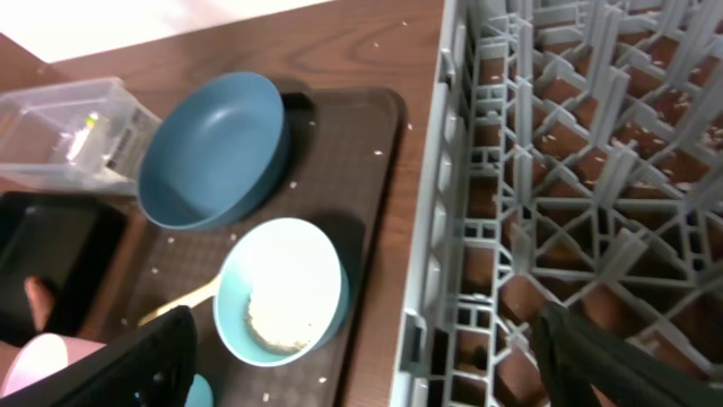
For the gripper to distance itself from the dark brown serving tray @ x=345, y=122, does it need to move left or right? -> right
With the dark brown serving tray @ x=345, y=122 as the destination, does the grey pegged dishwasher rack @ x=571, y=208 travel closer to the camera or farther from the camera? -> farther
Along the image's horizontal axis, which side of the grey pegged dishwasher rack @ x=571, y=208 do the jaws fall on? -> left
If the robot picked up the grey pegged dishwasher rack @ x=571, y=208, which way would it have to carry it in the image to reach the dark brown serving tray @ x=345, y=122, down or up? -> up
